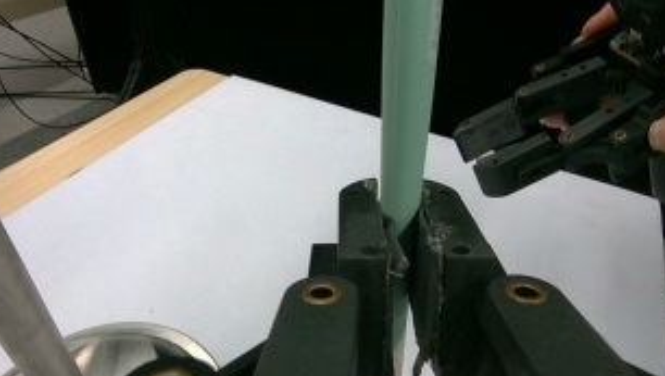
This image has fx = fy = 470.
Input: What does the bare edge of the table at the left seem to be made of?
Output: It seems to be made of light-coloured wood.
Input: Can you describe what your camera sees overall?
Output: My black gripper is holding an upright, pale green rod-like object above a table with a white covering. Another black gripper is at the upper right with part of a person's hand near it, and a shiny, rounded metal object is at the lower left. The background is mostly dark, with some cables in the upper left corner.
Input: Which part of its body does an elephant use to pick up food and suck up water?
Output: An elephant uses its trunk.
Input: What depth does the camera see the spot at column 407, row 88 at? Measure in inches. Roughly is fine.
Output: The depth is 3 in.
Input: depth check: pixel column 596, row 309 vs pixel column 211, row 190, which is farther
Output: Looks like pixel column 211, row 190.
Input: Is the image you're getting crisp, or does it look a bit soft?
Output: It looks a bit soft and low in detail, though the main shapes are still easy to make out.
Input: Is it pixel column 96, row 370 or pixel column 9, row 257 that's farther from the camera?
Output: Probably pixel column 96, row 370.
